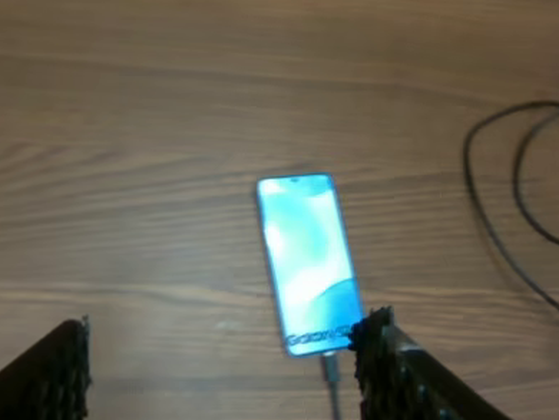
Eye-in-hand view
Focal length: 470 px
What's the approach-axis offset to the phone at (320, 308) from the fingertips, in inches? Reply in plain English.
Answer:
That'd be 10 in.
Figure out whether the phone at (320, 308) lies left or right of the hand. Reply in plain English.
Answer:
Looks like right.
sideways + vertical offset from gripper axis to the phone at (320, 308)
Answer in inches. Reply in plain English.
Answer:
It's 4 in right and 8 in down.
